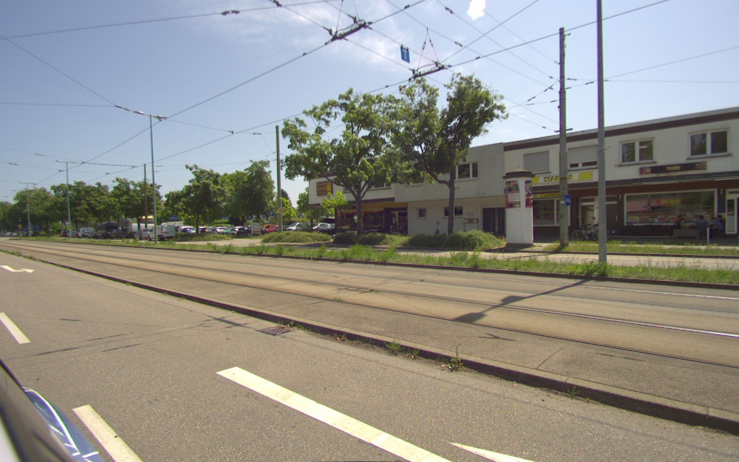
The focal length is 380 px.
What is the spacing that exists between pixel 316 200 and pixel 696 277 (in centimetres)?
3601

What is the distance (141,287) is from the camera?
10.6 meters

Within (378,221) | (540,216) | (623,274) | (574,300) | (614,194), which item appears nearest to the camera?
(574,300)

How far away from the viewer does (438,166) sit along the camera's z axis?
76.9ft

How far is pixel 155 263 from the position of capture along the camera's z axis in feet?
57.9

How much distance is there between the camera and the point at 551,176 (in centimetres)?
2601

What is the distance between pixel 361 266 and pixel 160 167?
67.6ft

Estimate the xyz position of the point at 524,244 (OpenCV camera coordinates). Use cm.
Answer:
(868, 79, 2069)

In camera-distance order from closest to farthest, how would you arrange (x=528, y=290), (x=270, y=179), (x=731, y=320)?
(x=731, y=320)
(x=528, y=290)
(x=270, y=179)

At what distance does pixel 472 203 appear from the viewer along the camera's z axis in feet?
105

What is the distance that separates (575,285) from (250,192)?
45604 mm

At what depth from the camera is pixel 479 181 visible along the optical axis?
2938cm

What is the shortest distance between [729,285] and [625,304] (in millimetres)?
2901

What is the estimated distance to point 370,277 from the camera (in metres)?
11.1

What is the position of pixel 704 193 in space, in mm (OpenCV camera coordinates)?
(23154, -2384, 26097)

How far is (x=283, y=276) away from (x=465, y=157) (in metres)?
19.5

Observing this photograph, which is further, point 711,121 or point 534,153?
point 534,153

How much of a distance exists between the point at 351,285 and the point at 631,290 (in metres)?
6.03

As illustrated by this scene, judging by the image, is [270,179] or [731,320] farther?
[270,179]

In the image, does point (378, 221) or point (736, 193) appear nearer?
point (736, 193)

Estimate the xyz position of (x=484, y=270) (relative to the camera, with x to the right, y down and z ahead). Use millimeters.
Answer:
(3487, 1151, 11103)

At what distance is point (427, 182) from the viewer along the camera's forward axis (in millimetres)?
32410

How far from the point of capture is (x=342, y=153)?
25626 millimetres
